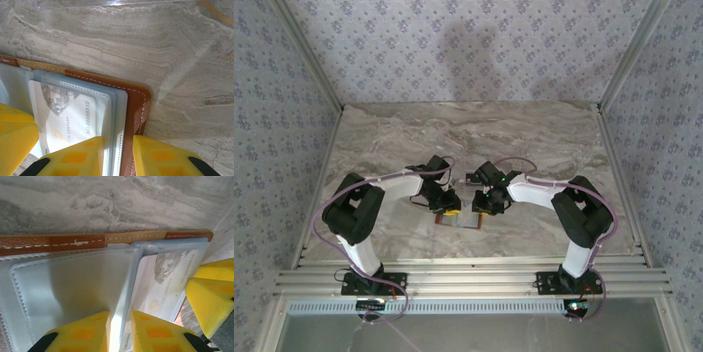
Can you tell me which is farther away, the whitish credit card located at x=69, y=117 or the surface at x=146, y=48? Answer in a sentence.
From the camera's viewpoint, the farther of the whitish credit card located at x=69, y=117 and the surface at x=146, y=48 is the whitish credit card located at x=69, y=117.
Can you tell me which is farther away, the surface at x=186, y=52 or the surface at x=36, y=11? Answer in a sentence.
From the camera's viewpoint, the farther of the surface at x=186, y=52 and the surface at x=36, y=11 is the surface at x=36, y=11.
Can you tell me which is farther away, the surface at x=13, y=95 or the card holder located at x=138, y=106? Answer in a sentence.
From the camera's viewpoint, the farther of the surface at x=13, y=95 and the card holder located at x=138, y=106 is the surface at x=13, y=95.
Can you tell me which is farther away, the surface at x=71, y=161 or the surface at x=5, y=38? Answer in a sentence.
From the camera's viewpoint, the farther of the surface at x=71, y=161 and the surface at x=5, y=38 is the surface at x=5, y=38.
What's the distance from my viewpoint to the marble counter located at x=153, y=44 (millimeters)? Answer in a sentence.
In camera coordinates, the marble counter located at x=153, y=44 has a depth of 69mm.
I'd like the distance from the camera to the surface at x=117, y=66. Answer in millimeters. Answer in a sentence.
Relative to the camera, the surface at x=117, y=66 sits at a depth of 81mm.
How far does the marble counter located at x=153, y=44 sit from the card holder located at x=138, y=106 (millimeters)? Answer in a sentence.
The distance from the card holder located at x=138, y=106 to the marble counter located at x=153, y=44 is 35mm.
